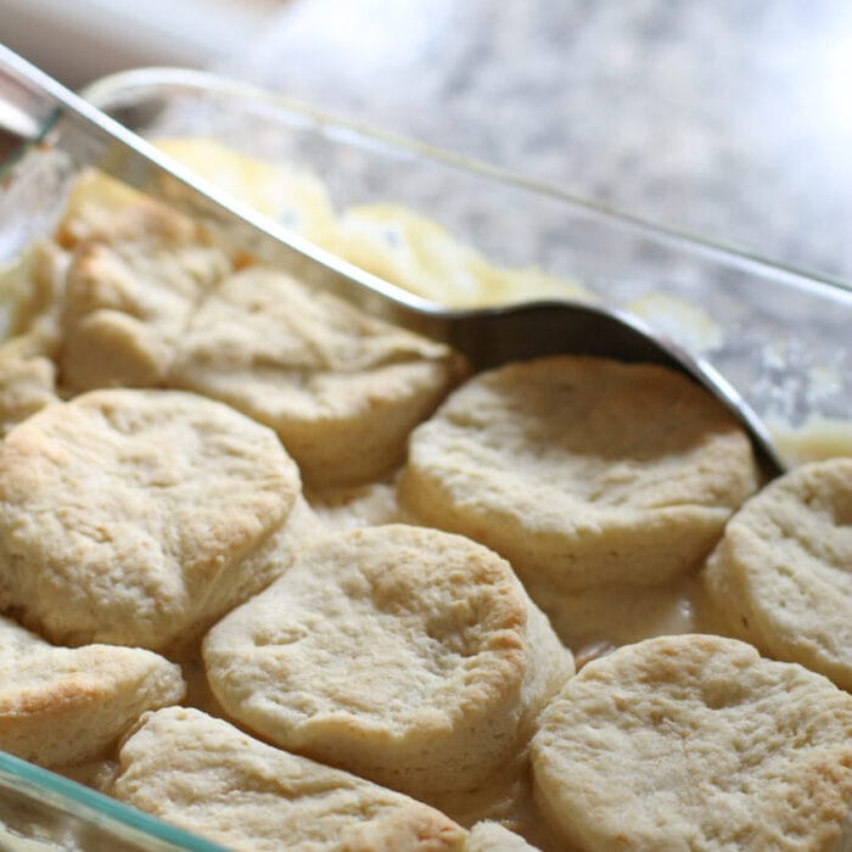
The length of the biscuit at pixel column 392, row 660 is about 6.4 centimeters.
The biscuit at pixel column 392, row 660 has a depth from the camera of 32.6 centimeters.
